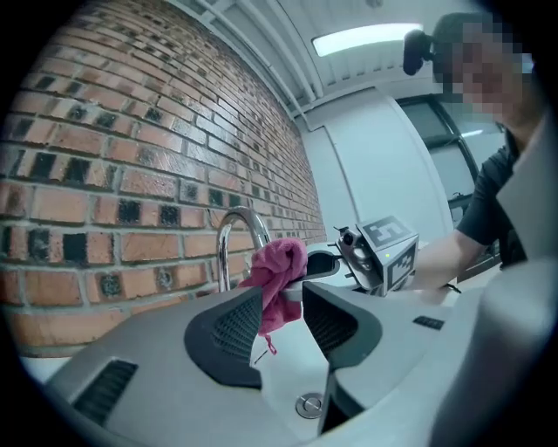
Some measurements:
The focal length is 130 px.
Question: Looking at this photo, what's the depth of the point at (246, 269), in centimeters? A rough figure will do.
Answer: 37

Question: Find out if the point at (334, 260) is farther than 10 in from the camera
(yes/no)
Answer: no

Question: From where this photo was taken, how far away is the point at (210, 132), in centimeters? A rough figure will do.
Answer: 34

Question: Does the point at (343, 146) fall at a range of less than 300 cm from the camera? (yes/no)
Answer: yes

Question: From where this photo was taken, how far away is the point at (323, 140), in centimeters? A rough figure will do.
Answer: 157

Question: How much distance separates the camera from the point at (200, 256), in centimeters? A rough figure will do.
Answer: 26

